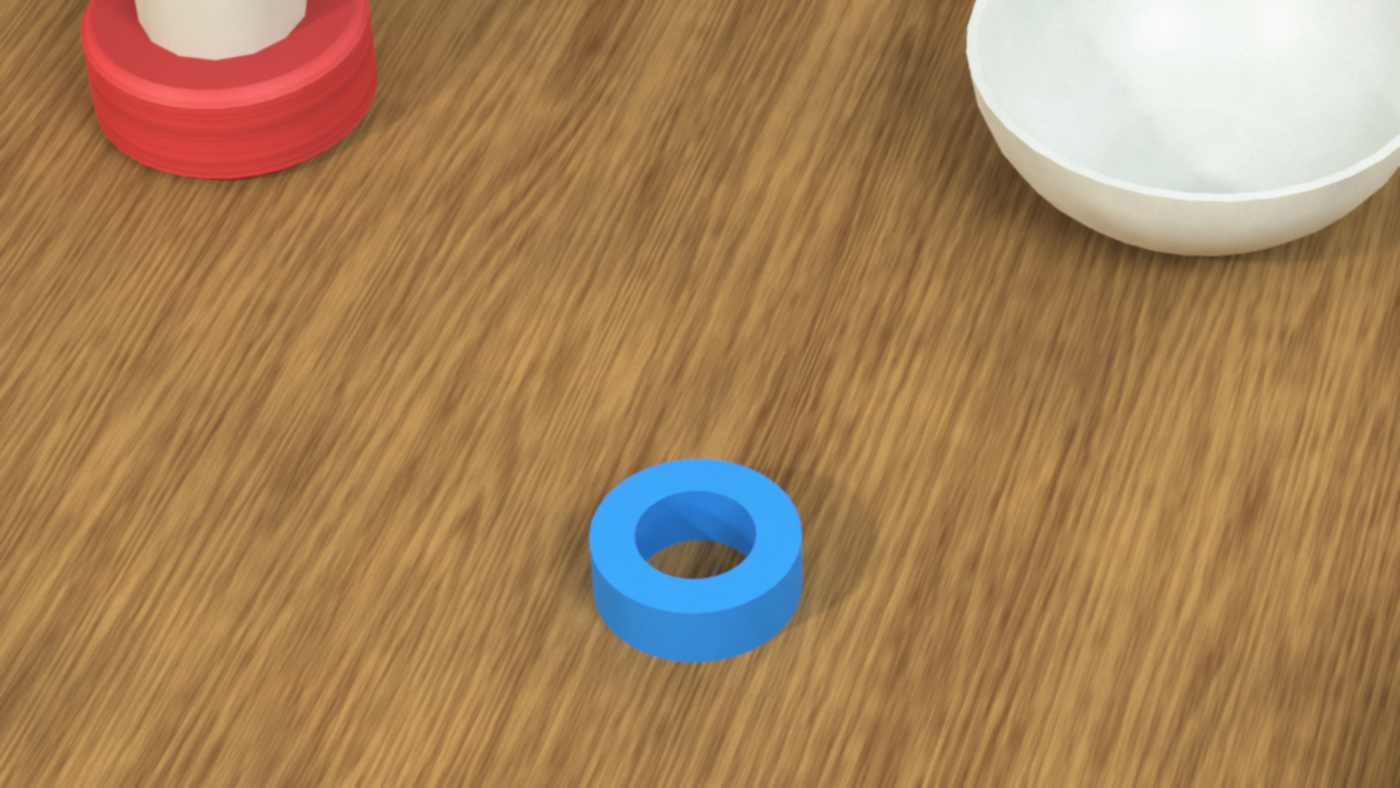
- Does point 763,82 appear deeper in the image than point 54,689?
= Yes.
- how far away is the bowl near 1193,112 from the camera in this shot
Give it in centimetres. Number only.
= 106.6
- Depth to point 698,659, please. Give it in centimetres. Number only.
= 91.9
